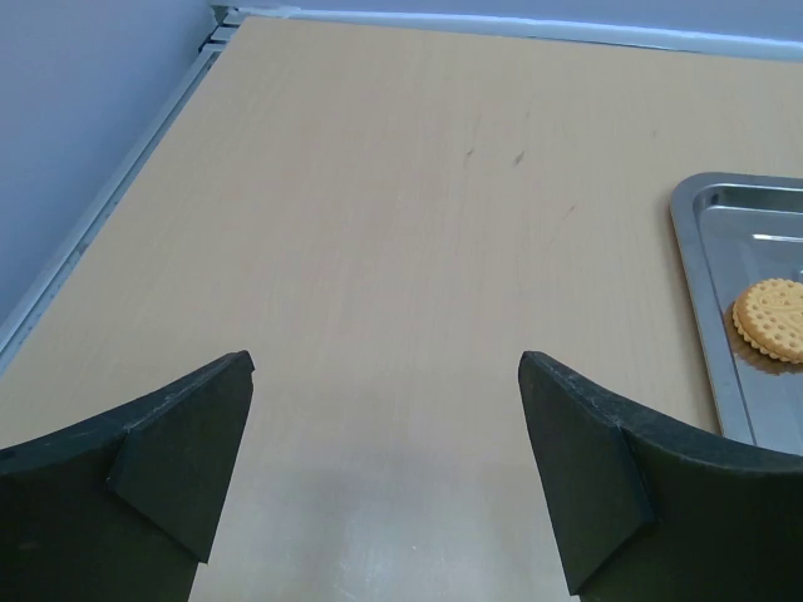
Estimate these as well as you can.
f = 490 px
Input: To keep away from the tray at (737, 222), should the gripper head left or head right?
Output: left
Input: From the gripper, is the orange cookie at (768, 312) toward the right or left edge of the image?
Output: right
